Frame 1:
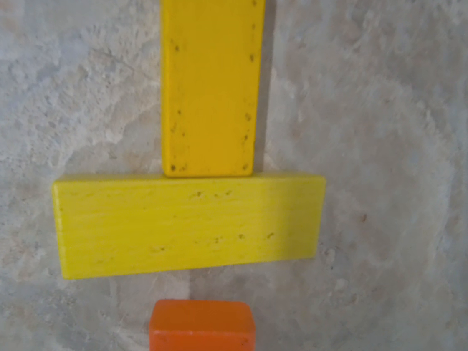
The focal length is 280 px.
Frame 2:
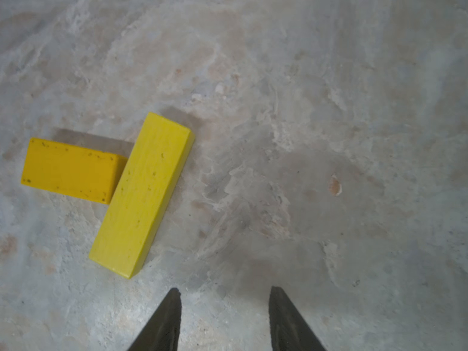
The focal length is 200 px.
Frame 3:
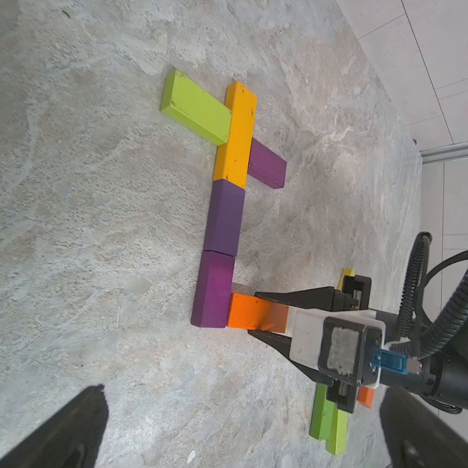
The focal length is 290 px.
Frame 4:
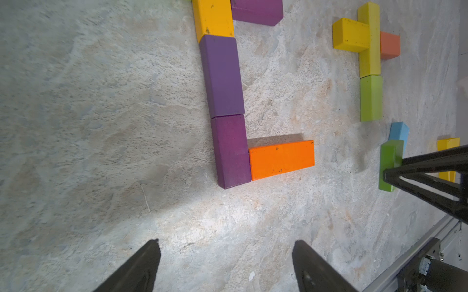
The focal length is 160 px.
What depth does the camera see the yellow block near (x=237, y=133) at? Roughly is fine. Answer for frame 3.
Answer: 0.26 m
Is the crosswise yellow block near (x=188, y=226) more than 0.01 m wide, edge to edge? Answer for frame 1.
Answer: yes
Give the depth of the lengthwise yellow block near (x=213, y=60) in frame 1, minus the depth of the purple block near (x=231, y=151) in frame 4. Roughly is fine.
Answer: -0.06 m
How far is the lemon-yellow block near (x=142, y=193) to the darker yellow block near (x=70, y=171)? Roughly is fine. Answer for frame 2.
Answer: 0.05 m
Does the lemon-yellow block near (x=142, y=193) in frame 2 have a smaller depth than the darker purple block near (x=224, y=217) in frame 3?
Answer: yes
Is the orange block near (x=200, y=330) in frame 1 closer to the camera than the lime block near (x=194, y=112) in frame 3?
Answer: yes
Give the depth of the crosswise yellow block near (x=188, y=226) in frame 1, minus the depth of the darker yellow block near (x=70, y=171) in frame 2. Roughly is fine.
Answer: -0.03 m
